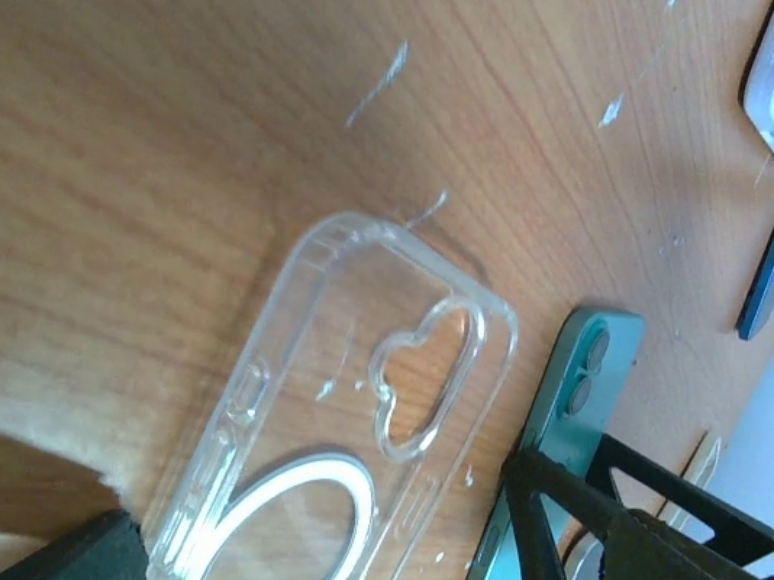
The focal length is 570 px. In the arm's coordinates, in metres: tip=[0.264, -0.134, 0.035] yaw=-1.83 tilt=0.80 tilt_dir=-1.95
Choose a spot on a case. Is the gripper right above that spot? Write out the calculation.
Case: pixel (315, 480)
Going straight down, the gripper lands at: (262, 458)
Error right in the image ≈ 0.013 m
Error up in the image ≈ -0.014 m
Image right, in the arm's axes = (cos(yaw), sin(yaw)) = (cos(-1.83), sin(-1.83)) = (-0.256, -0.967)
Image up, in the arm's axes = (-sin(yaw), cos(yaw)) = (0.967, -0.256)
Move = error right × image right + error up × image up = 0.013 × (-0.256, -0.967) + (-0.014) × (0.967, -0.256) = (-0.017, -0.009) m
Target = tip + move = (0.264, -0.134) + (-0.017, -0.009) = (0.247, -0.143) m
Length of the move = √((-0.017)² + (-0.009)²) = 0.019 m
Lined up (within 0.02 m)? 0.019 < 0.02, so yes
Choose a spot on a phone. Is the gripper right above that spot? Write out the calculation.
Phone: pixel (592, 360)
Going straight down, the gripper lands at: (262, 458)
Error right in the image ≈ 0.139 m
Error up in the image ≈ -0.035 m, after correcting for the viewing angle (in raw pixels, the point is above the landing spot)
Image right, in the arm's axes = (cos(yaw), sin(yaw)) = (cos(-1.83), sin(-1.83)) = (-0.256, -0.967)
Image up, in the arm's axes = (-sin(yaw), cos(yaw)) = (0.967, -0.256)
Move = error right × image right + error up × image up = 0.139 × (-0.256, -0.967) + (-0.035) × (0.967, -0.256) = (-0.069, -0.125) m
Target = tip + move = (0.264, -0.134) + (-0.069, -0.125) = (0.195, -0.259) m
Length of the move = √((-0.069)² + (-0.125)²) = 0.143 m
Lined up (within 0.02 m)? 0.143 ≥ 0.02, so no
